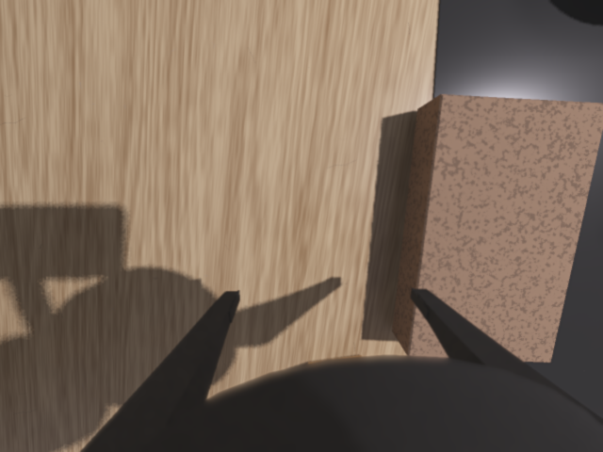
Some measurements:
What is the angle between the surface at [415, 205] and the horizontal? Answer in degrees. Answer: around 90 degrees
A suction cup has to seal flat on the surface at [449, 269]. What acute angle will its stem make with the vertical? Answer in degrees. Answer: around 0 degrees
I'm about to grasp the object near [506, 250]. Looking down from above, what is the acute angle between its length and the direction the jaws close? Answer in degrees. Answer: around 86 degrees
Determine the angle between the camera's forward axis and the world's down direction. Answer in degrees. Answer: around 9 degrees
